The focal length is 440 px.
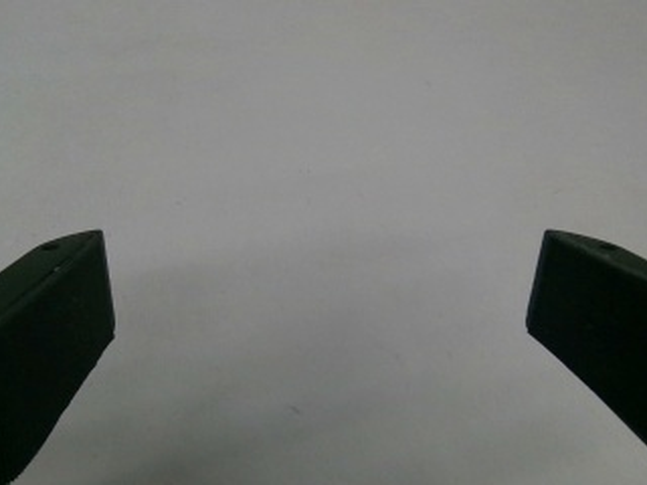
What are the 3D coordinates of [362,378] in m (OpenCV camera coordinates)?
(0.012, 0.043, 0.138)

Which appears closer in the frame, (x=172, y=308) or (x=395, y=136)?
(x=172, y=308)

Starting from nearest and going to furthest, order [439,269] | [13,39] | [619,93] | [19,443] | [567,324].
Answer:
[19,443] → [567,324] → [439,269] → [13,39] → [619,93]

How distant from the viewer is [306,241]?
0.529ft

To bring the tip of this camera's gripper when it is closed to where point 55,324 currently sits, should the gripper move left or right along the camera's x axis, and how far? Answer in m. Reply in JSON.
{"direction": "left", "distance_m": 0.045}

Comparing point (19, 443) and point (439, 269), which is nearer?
point (19, 443)

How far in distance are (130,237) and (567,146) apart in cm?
19.9

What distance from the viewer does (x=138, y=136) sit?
17.4cm

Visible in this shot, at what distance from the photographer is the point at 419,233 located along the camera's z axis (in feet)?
0.568

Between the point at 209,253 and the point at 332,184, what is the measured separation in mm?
58

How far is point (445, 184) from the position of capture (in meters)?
0.189

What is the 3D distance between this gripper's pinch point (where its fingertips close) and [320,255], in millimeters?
47

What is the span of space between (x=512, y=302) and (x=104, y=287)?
0.138m

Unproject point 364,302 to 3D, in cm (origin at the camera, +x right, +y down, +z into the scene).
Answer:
(1.4, 2.0, 15.3)

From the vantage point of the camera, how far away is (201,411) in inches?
4.87

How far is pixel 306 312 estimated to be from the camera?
0.481ft

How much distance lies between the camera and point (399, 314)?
0.153 meters

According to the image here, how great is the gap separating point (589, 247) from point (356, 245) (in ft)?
0.283

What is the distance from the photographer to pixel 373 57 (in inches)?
8.93

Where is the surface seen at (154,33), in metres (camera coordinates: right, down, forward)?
(-0.083, -0.103, 0.210)

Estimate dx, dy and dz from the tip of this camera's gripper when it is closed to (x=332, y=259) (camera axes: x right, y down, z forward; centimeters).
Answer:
(0.1, 0.4, 4.7)

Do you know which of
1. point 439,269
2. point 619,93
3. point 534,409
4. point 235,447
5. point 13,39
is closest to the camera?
point 235,447

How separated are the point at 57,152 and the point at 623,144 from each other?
0.837ft

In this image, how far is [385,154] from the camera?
0.630 ft

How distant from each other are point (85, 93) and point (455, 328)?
17.6 centimetres

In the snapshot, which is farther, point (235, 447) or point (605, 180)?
point (605, 180)

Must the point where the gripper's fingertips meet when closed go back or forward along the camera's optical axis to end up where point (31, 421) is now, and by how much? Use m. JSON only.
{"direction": "back", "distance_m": 0.050}
